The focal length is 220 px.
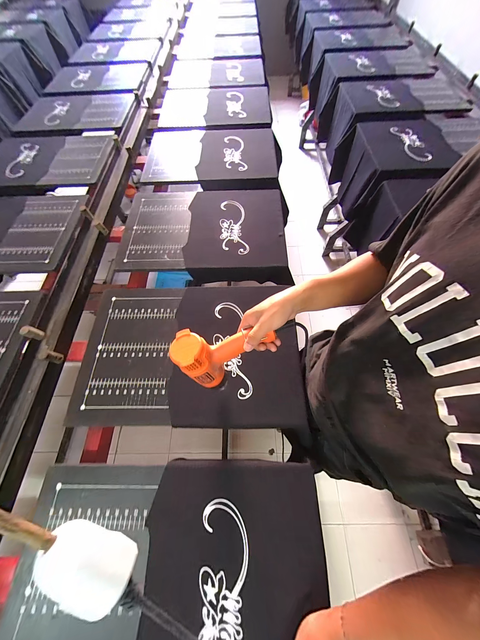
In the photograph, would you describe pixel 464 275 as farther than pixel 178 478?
No

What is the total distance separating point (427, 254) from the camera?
0.758 ft

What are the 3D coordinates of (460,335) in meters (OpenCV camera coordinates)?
(0.200, 0.014, 0.197)

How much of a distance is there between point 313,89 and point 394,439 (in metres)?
2.755

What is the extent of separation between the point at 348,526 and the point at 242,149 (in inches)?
78.40

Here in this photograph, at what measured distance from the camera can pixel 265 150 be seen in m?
1.062

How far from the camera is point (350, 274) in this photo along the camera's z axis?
39.8 cm

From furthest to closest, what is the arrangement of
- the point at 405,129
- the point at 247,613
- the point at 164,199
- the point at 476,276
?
1. the point at 405,129
2. the point at 164,199
3. the point at 247,613
4. the point at 476,276

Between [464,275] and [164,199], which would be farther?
[164,199]

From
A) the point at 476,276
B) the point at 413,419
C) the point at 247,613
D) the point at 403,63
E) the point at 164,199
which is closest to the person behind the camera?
the point at 476,276

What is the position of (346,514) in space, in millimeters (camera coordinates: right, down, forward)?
(572, 1048, 1168)

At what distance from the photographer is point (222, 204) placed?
34.60 inches

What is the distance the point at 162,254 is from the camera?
0.774m

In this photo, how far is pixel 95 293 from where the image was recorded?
0.841 m

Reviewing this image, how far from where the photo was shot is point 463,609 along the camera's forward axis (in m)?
0.262

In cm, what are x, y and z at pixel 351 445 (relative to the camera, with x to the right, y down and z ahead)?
(18.0, 20.3, 35.0)

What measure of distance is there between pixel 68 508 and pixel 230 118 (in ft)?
5.585

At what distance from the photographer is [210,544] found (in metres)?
0.433

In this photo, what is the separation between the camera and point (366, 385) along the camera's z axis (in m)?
0.310

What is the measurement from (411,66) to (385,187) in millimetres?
1719

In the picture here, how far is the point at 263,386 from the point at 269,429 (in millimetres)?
104

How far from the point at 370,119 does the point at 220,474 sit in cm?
180.8

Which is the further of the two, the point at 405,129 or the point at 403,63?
the point at 403,63
